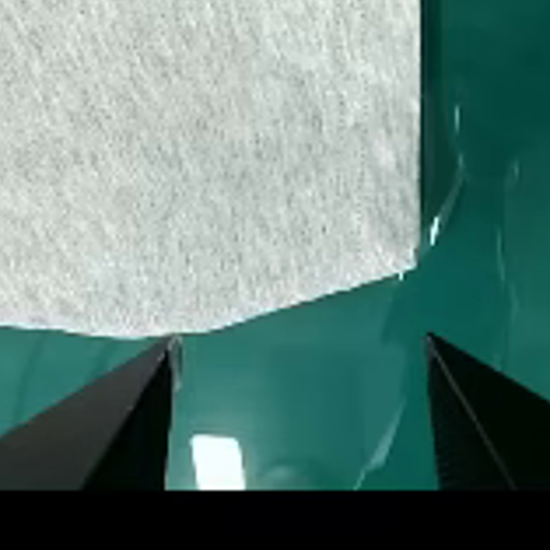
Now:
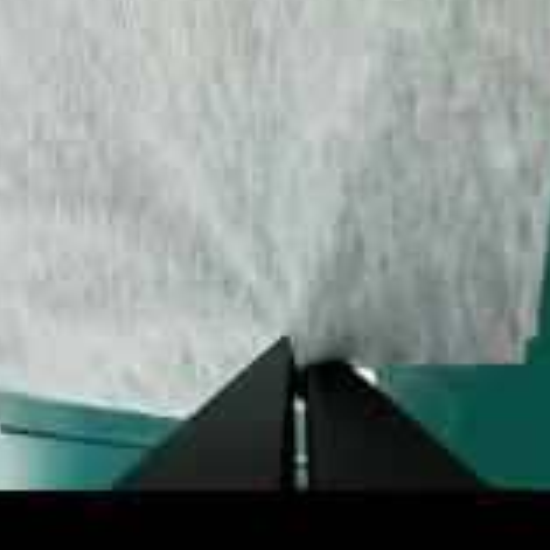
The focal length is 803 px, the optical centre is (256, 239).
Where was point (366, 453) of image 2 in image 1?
on the gripper
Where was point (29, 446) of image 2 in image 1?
out of view
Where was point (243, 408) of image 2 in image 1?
on the gripper
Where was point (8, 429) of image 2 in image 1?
out of view
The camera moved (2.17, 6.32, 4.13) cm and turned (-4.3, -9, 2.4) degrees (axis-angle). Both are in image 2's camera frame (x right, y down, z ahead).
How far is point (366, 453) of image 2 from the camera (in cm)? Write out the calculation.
Match in image 1: it moves with the camera, so can't triangulate
Estimated depth ≈ 11.4 cm
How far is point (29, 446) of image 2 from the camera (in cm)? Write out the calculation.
Match in image 1: out of view, so can't triangulate
Estimated depth ≈ 35.3 cm
